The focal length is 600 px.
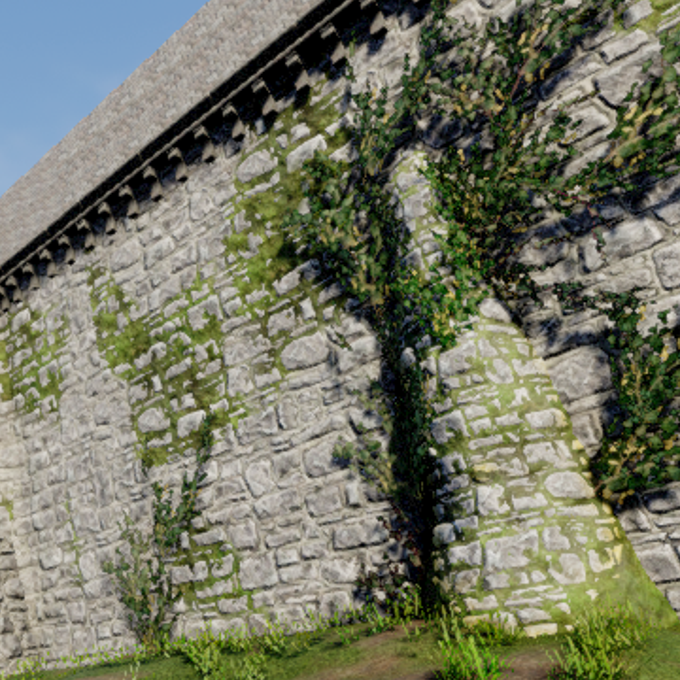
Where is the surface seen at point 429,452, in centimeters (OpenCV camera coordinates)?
(156, 207, 1099)

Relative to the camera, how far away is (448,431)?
10.7 m

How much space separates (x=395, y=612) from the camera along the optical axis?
10491 mm

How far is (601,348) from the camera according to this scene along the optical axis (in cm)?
1083

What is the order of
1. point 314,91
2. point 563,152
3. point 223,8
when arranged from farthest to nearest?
point 223,8 > point 314,91 > point 563,152

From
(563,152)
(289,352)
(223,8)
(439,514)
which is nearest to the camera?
(439,514)

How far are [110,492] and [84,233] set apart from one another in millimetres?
7942

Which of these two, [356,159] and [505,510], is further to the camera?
[356,159]

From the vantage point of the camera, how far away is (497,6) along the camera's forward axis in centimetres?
1293

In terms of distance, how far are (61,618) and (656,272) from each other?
17230mm

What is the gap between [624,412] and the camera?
1048 centimetres

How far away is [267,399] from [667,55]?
947 centimetres

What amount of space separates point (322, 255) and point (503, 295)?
165 inches

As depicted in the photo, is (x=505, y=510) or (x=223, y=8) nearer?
(x=505, y=510)

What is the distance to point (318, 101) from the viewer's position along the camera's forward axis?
1474 centimetres

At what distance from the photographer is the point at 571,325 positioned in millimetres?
11132

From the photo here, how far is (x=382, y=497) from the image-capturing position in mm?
12199

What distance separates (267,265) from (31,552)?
39.4ft

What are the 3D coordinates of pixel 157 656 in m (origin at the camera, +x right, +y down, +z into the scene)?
(-4.19, 7.28, 12.73)

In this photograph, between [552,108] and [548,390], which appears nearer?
[548,390]

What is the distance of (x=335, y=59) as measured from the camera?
14.4 metres

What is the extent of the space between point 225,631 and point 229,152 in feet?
38.7

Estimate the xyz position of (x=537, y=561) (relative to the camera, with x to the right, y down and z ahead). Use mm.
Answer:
(3027, 3495, 9519)
